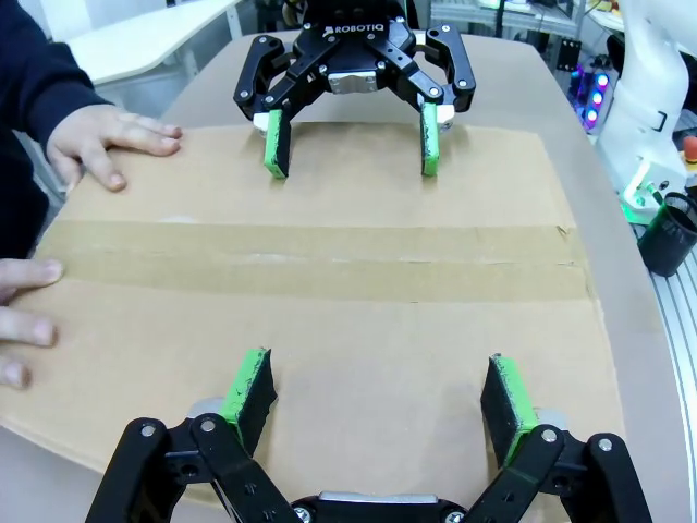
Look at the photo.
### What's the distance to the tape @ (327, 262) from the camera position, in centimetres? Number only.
21.9

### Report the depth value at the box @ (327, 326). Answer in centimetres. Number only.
19.5

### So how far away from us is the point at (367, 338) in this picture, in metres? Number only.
0.189

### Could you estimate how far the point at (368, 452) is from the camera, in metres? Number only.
0.155

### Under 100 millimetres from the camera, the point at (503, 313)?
No.

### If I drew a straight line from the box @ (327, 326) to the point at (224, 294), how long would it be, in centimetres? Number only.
6.0

